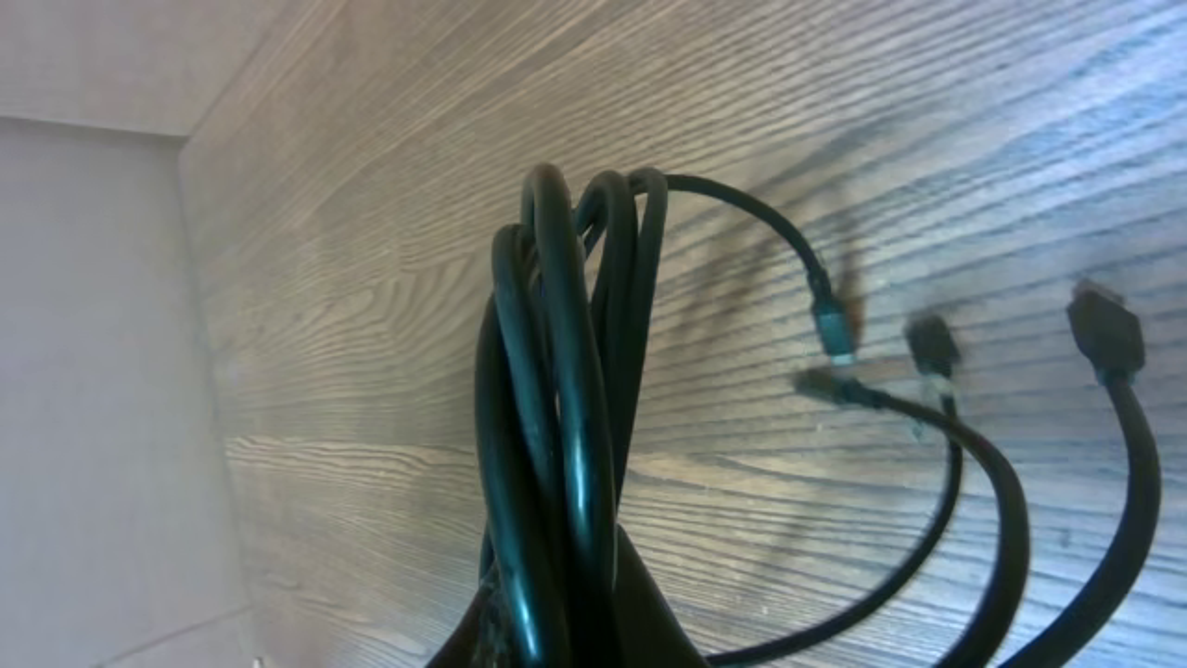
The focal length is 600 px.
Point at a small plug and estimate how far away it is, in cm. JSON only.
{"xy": [1106, 327], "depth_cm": 17.1}
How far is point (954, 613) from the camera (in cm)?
20.7
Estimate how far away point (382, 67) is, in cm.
41.5
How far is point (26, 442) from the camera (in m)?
0.663
